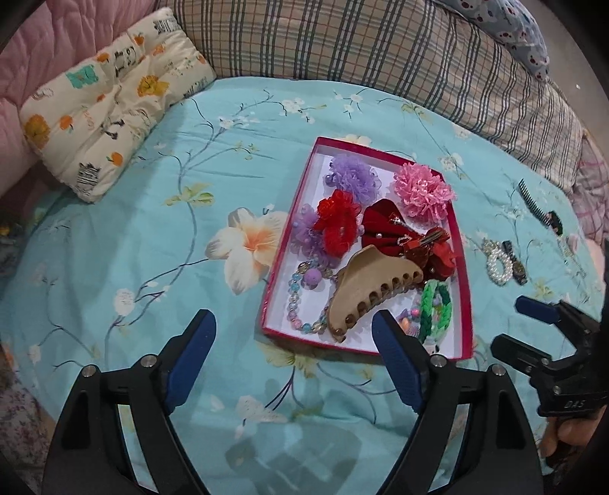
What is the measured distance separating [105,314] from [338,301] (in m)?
0.24

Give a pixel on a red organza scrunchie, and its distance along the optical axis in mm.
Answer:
(337, 221), 210 mm

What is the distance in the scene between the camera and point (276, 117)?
369mm

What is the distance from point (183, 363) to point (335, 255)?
164 millimetres

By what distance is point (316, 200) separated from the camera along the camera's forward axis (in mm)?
288

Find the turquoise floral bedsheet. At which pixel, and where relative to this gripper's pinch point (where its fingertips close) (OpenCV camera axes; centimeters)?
(126, 236), offset (-20.9, -5.1, 11.0)

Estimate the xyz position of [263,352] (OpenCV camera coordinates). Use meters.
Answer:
(-0.025, 0.086, 0.183)

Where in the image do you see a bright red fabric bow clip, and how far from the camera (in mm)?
(438,251), 209 mm

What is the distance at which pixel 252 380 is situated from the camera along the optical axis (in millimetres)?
164

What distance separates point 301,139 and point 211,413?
1.247 ft

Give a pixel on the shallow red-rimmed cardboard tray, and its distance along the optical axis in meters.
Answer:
[463,267], 0.223 meters

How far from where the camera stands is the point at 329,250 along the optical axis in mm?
210

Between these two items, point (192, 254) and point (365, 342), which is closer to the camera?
point (365, 342)

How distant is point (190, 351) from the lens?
0.265 feet

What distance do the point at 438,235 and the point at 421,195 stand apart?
0.243 feet

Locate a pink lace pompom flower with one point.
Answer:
(423, 192)

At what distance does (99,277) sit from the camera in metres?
0.20

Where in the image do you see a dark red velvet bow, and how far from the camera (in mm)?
[385, 229], 252 mm

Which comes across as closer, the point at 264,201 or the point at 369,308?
the point at 369,308

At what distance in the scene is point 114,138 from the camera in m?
0.28

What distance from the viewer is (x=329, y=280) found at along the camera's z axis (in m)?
0.23

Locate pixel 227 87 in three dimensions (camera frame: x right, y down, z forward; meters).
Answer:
(-0.145, -0.356, 0.412)

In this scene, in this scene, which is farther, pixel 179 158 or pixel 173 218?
pixel 179 158
